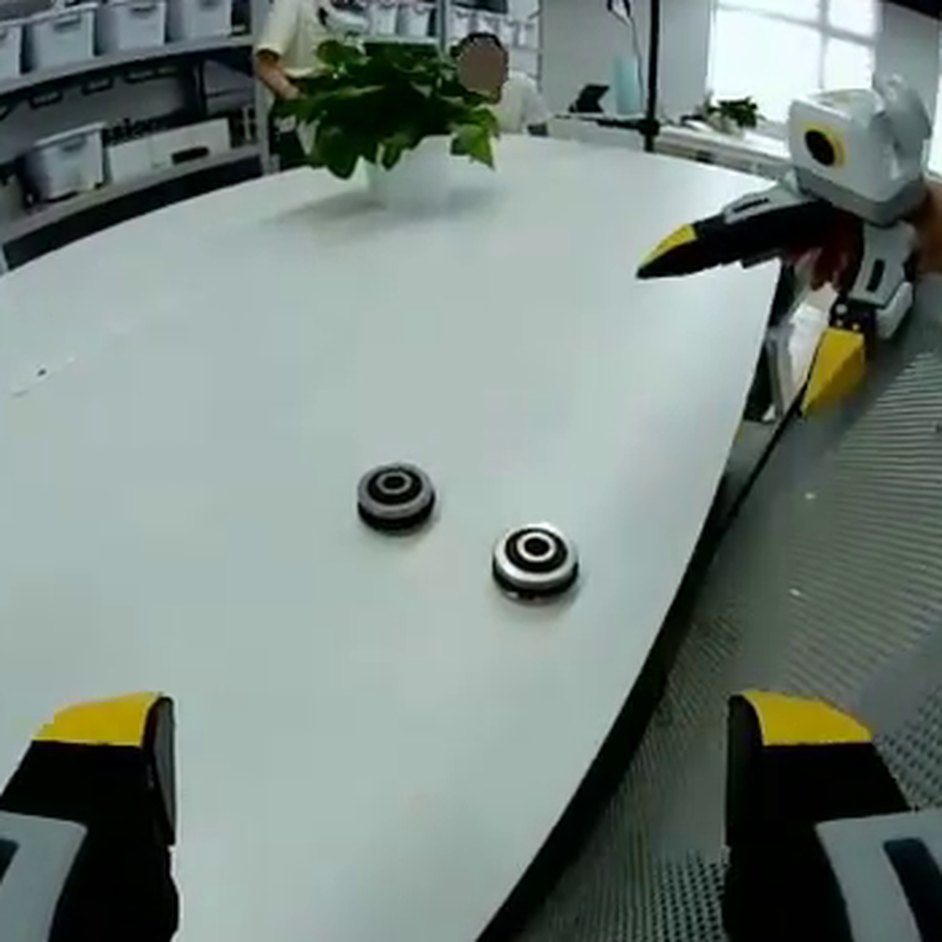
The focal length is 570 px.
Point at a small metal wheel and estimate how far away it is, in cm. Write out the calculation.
Location: (396, 499)
Endpoints: (359, 497), (434, 497)
Size in pixels = 434 - 359 = 75 px
Actual size ~ 4.2 cm
Distance from the camera = focal length * actual size / size in pixels = 570 * 4.2 / 75 = 31.9 cm
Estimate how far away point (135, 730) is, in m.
0.080
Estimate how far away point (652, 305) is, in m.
0.578
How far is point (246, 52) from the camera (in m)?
2.176
